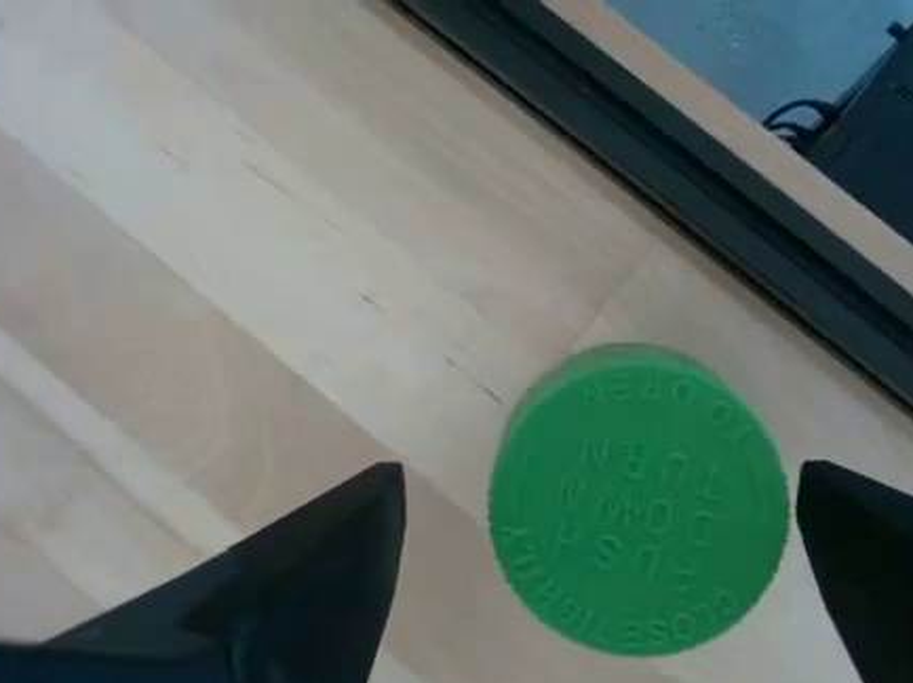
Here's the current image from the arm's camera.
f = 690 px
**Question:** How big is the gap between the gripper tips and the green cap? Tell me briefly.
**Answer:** Straight-line range from the fingertips to the green cap: 1.2cm.

